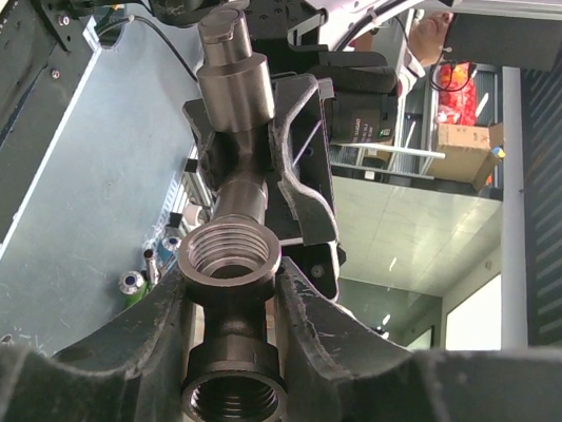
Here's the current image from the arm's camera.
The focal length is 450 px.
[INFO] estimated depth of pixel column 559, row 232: 3917 mm
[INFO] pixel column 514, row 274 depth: 4270 mm
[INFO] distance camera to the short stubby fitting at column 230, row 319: 116 mm
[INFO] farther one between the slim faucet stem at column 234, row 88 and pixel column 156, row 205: pixel column 156, row 205
